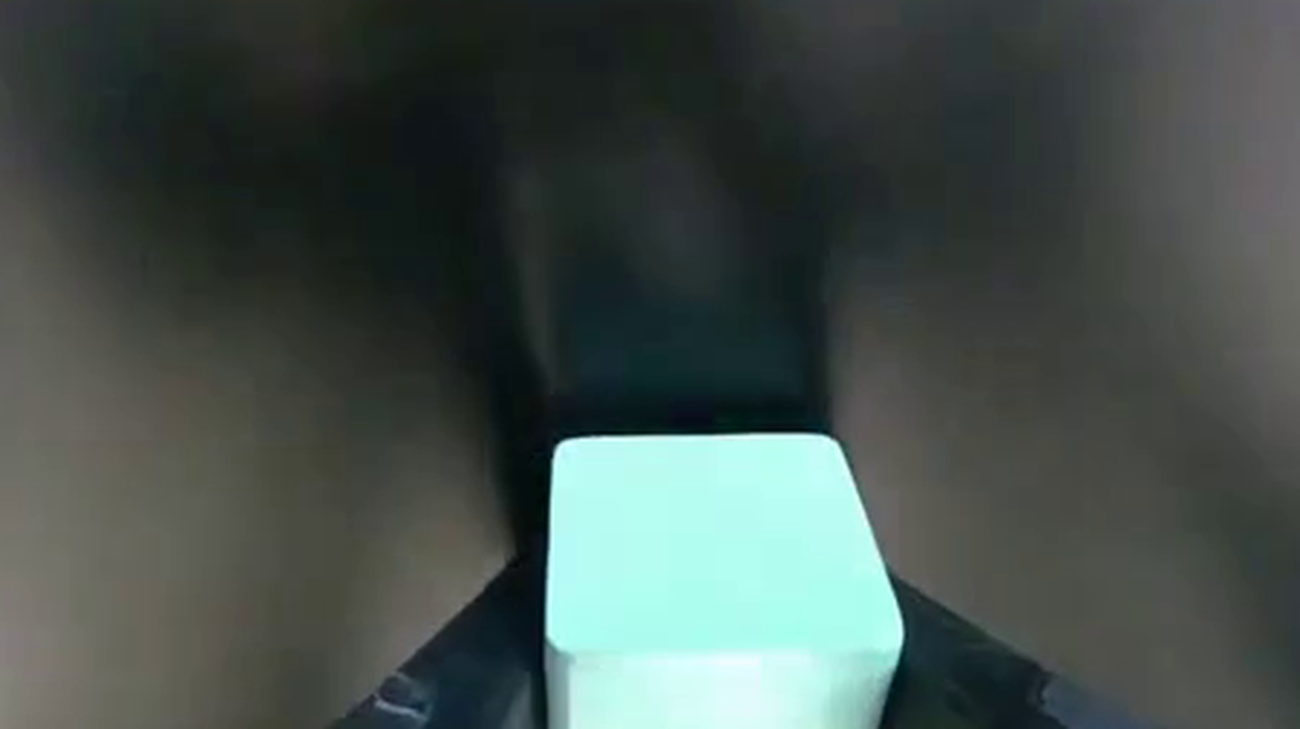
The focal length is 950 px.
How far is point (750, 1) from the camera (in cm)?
7.8
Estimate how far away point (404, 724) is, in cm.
6.8
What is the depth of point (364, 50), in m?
0.079
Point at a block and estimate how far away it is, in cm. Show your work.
Pixel: (722, 606)
Edges: (546, 646), (900, 646)
Size in pixels = 900 - 546 = 354 px
Real size: about 2.9 cm
Distance from the camera = focal length * real size / size in pixels = 950 * 2.9 / 354 = 7.8 cm
